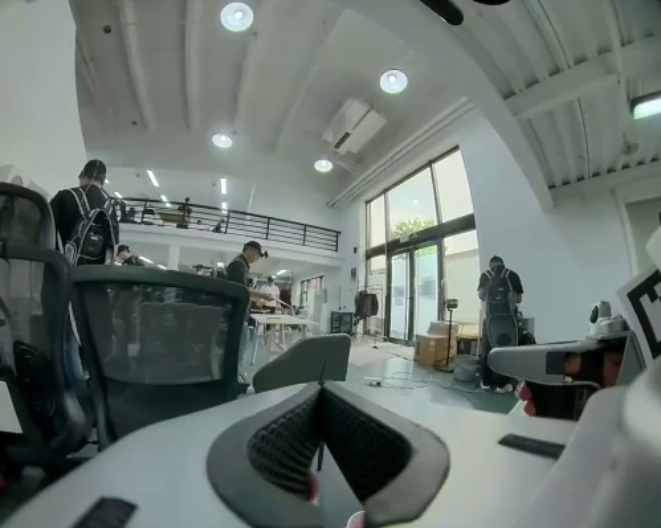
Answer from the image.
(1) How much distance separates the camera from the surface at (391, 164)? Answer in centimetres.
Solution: 477
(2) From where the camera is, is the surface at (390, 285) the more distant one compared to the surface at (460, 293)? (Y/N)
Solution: Y.
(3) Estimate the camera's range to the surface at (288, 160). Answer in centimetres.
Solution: 546
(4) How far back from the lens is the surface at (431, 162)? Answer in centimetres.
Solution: 430
